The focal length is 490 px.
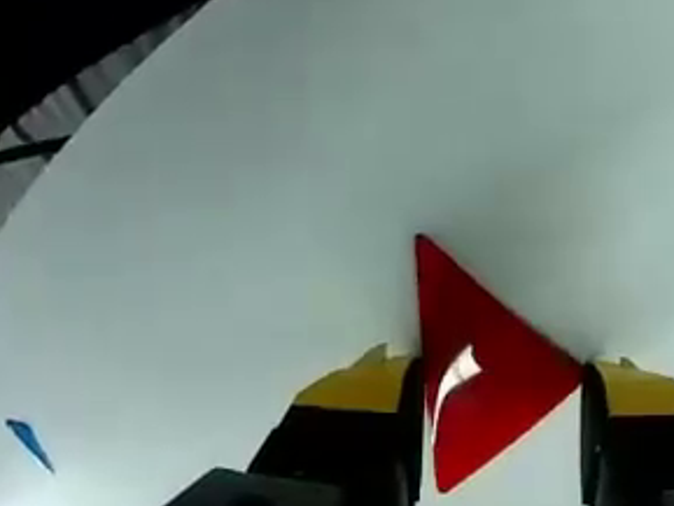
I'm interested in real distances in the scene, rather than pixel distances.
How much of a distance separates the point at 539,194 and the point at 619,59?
0.041 m

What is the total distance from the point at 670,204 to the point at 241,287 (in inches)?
4.82

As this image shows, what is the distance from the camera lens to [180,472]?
0.586 ft

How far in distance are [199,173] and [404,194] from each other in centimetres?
6.3

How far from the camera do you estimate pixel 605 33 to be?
0.100 m

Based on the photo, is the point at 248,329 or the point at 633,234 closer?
the point at 633,234

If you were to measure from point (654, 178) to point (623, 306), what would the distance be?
35 millimetres

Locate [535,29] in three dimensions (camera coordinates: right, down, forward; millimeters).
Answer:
(48, -55, 106)

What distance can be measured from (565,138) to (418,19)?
0.049 meters

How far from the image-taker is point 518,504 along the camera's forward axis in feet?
0.450

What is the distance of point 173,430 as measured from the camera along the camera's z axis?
17.3 centimetres

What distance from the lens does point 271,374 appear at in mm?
151

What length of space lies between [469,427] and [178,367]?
0.097 m

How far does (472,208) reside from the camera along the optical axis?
0.121 metres

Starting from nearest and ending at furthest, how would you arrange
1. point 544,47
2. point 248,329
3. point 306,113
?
point 544,47
point 306,113
point 248,329

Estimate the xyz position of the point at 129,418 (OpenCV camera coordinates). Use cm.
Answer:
(-8.8, 6.9, 18.1)

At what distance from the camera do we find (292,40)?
127mm

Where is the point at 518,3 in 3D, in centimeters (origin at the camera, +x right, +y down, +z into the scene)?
(4.4, -6.2, 10.5)

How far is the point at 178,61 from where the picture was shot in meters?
0.141

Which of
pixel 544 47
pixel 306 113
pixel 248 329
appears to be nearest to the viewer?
pixel 544 47

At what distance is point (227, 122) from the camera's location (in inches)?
5.45

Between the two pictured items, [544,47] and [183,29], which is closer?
[544,47]
